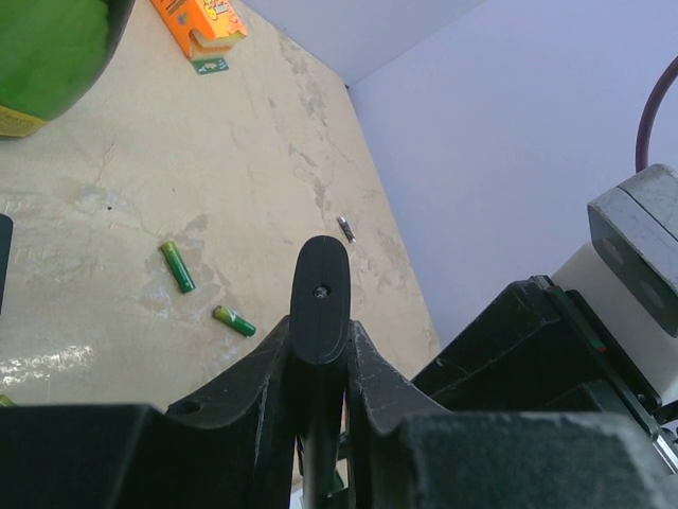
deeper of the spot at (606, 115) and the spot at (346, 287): The spot at (606, 115)
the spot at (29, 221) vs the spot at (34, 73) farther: The spot at (29, 221)
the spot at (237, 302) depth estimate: 0.38 meters
